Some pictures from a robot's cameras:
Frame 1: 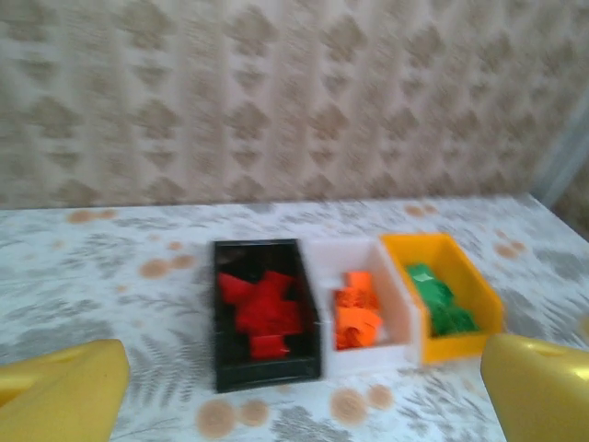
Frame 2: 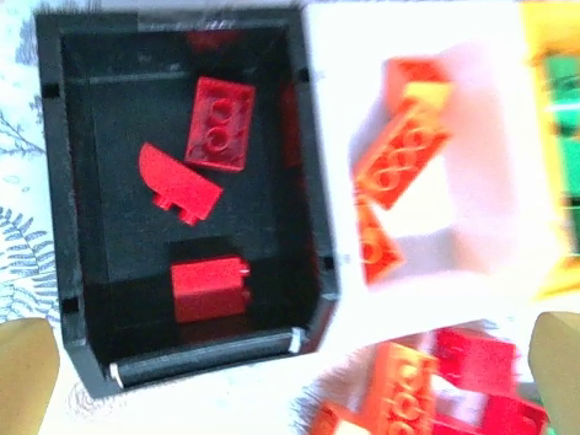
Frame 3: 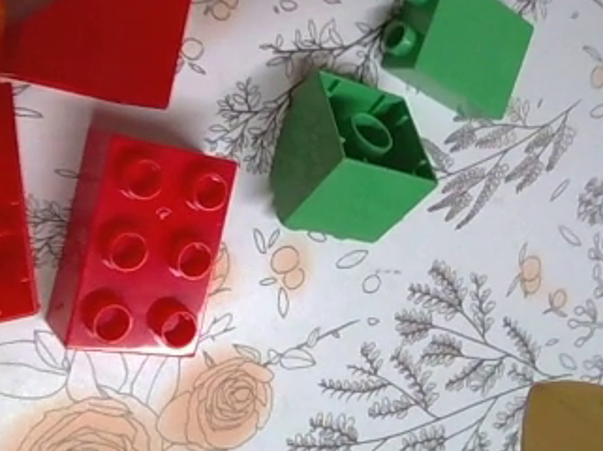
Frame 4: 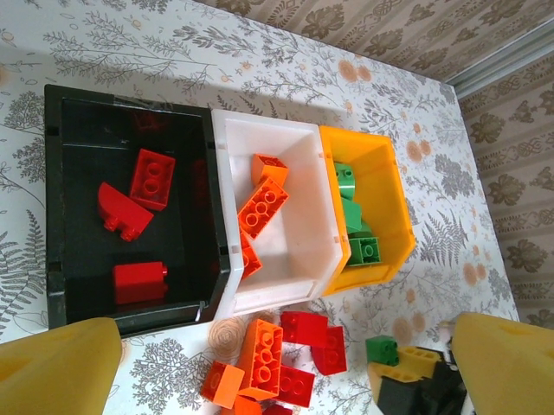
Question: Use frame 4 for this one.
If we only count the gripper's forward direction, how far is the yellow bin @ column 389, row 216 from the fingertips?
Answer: around 0.302 m

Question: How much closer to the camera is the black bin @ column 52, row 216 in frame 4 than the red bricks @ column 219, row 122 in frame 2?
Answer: 0.063 m

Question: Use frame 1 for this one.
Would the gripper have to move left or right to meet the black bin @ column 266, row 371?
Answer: left

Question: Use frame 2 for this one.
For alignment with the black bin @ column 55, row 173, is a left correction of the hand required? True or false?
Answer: true

